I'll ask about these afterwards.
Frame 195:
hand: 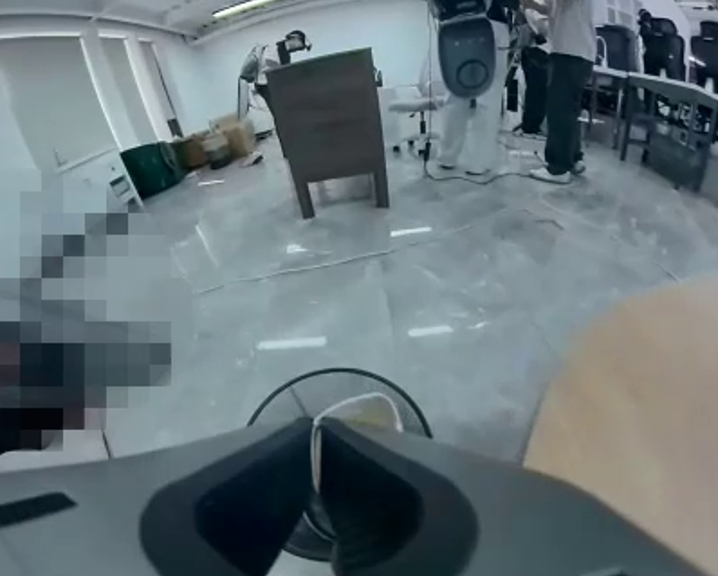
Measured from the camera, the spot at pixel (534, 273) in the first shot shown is 0.9 m away.
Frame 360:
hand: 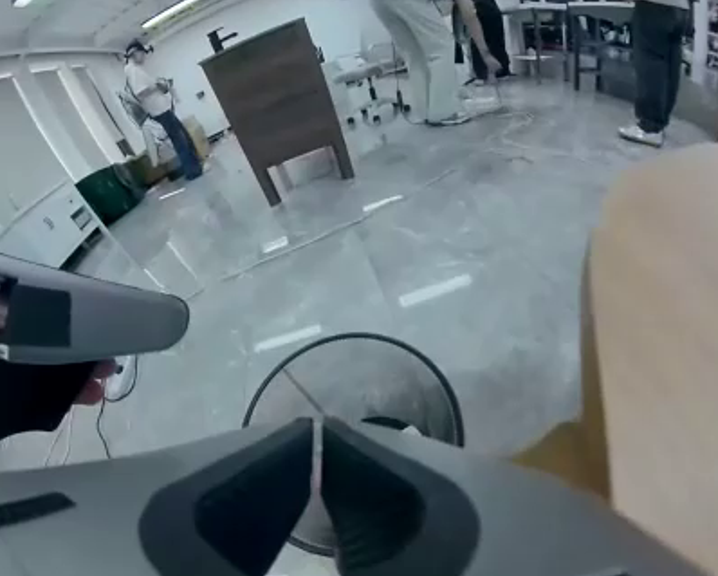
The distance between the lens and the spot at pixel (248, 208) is 1.4 m.
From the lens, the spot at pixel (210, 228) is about 1.3 m away.
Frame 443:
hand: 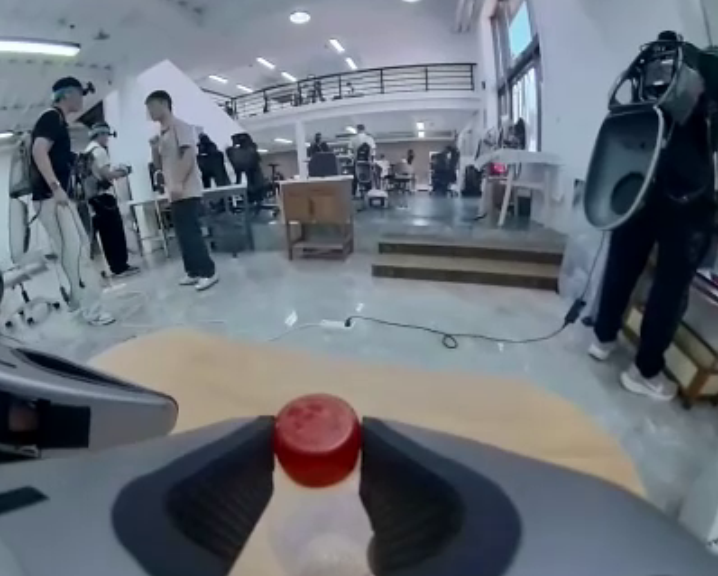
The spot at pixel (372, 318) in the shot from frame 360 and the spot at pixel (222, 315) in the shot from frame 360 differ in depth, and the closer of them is the spot at pixel (372, 318) in the shot from frame 360.
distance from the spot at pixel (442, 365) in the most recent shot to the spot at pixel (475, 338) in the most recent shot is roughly 0.3 m
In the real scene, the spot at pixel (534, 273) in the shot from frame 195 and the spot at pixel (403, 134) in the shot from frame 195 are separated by 2.0 m, point to point.
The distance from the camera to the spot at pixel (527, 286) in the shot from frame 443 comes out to 1.9 m.
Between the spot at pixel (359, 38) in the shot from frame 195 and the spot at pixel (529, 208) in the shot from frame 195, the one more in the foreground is the spot at pixel (529, 208) in the shot from frame 195.
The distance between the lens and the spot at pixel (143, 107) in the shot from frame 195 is 2.9 m.
